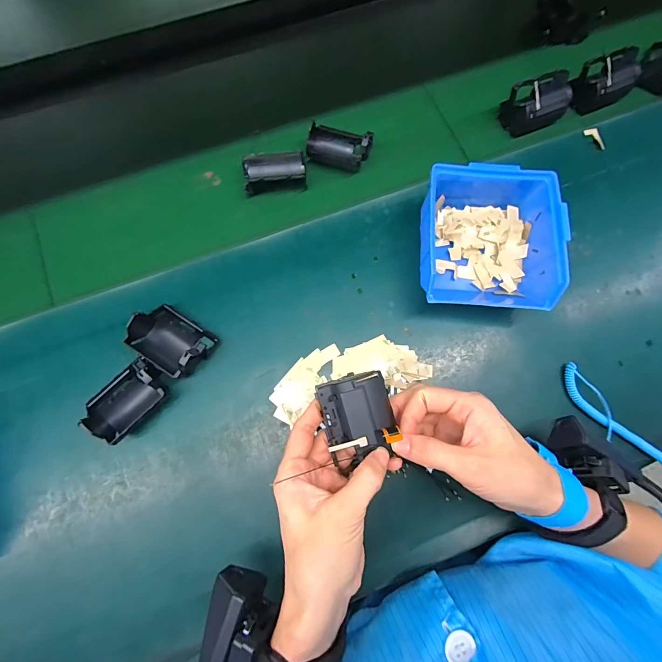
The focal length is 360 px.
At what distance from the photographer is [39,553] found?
1.057 ft

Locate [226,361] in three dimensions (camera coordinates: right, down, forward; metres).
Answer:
(-0.106, 0.030, 0.362)

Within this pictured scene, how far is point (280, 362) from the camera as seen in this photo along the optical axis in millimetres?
362

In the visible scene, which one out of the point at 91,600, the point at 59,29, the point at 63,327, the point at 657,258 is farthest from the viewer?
the point at 59,29

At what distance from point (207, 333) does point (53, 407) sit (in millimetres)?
163

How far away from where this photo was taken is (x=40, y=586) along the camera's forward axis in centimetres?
31.8

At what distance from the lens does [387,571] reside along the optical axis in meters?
0.324

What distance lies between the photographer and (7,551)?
12.79 inches

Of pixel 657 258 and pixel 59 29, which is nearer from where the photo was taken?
pixel 657 258

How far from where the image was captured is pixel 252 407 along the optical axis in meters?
0.352

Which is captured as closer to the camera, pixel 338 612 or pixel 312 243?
pixel 338 612

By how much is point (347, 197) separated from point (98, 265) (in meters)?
0.297

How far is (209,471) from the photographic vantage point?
0.338m

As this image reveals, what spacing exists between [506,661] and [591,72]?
1.890 ft

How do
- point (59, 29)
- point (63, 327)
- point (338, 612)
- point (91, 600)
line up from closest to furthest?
point (338, 612) < point (91, 600) < point (63, 327) < point (59, 29)

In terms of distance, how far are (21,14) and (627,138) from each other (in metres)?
0.812

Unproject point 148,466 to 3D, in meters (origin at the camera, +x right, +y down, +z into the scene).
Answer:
(-0.172, 0.128, 0.339)

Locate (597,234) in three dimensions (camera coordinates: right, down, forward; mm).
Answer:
(299, -108, 404)

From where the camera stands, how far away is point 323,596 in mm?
221

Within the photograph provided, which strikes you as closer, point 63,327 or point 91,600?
point 91,600

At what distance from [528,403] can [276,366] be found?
0.257 m

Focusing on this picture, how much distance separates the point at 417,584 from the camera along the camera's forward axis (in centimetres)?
27.2

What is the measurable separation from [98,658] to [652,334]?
1.995ft
